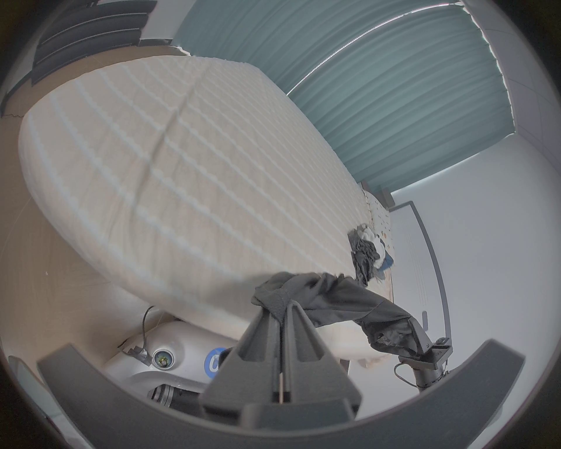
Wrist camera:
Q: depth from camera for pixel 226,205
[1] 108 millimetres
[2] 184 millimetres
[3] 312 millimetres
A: 3
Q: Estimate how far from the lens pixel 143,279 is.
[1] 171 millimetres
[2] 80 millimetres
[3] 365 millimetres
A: 1
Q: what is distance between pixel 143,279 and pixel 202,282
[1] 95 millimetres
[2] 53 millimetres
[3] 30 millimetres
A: 1
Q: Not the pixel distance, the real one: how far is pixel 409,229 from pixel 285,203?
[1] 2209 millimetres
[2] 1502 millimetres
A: 2
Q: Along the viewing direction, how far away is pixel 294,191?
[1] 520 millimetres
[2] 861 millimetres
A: 1
